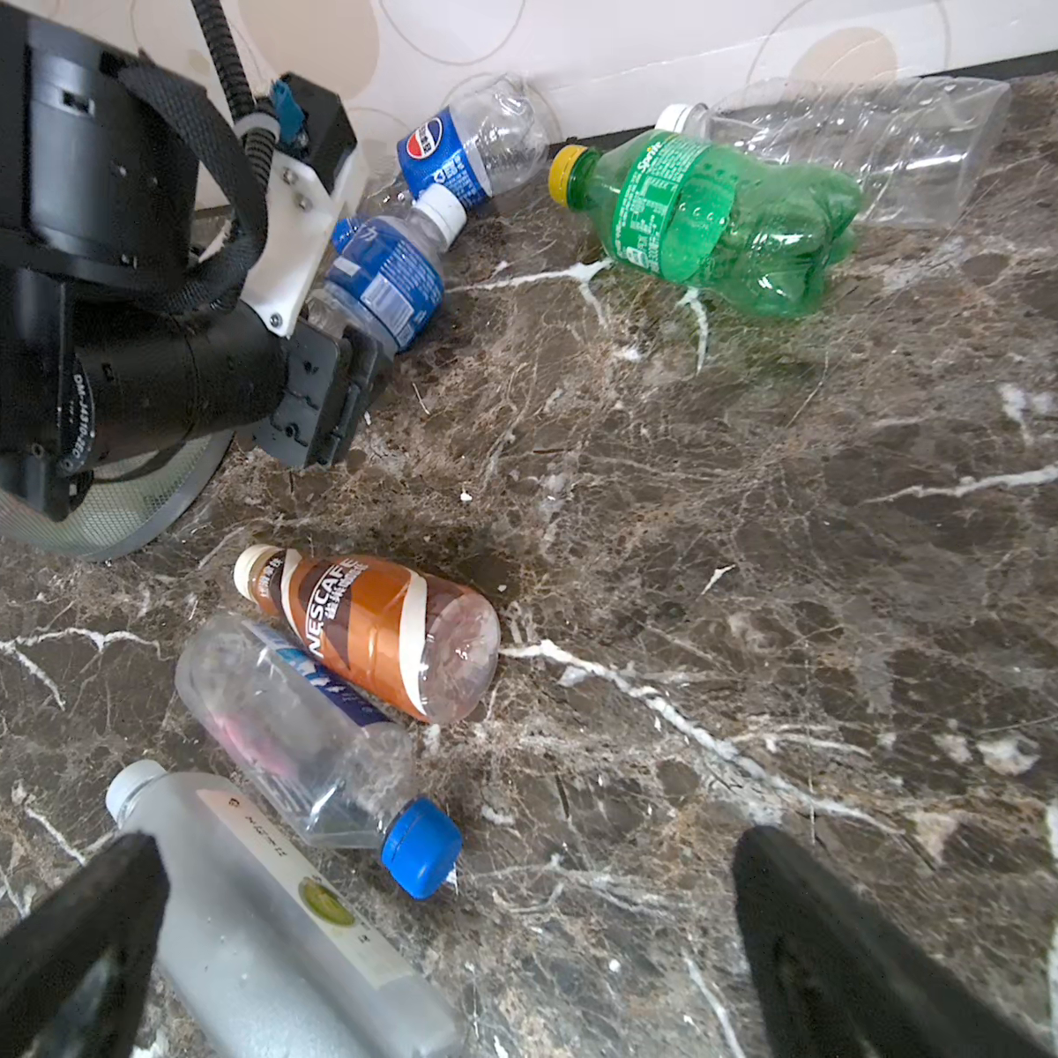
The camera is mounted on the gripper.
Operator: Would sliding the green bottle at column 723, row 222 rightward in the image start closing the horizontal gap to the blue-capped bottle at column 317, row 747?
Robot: No.
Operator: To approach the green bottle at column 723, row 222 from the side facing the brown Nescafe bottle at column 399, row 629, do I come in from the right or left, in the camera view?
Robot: Left.
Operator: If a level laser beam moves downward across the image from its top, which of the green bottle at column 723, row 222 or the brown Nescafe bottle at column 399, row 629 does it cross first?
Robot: The green bottle.
